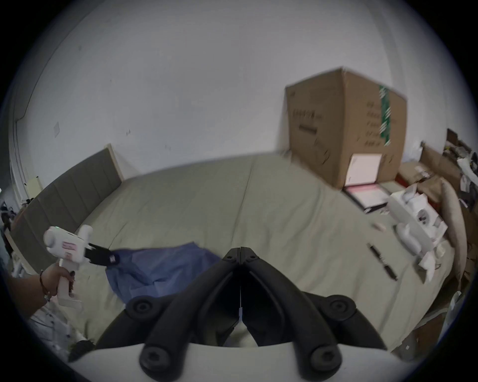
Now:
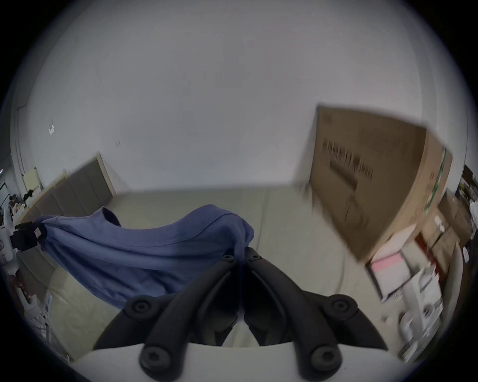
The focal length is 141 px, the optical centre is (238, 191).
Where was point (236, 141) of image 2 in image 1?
[226, 121]
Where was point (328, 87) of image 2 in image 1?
[293, 71]
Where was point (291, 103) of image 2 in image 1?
[265, 87]
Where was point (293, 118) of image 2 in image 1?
[268, 99]
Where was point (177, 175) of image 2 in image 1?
[180, 155]
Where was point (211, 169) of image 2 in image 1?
[208, 146]
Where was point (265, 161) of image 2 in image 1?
[250, 134]
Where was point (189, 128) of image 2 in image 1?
[188, 115]
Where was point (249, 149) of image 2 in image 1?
[237, 126]
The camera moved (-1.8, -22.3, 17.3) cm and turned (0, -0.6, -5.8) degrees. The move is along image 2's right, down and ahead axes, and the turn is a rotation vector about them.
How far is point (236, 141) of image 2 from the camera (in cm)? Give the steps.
In image 1: (226, 121)
Lens distortion: too large to triangulate
Estimated depth ~ 73.5 cm
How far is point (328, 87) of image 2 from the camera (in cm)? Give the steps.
In image 1: (293, 71)
Lens distortion: too large to triangulate
Estimated depth ~ 51.6 cm
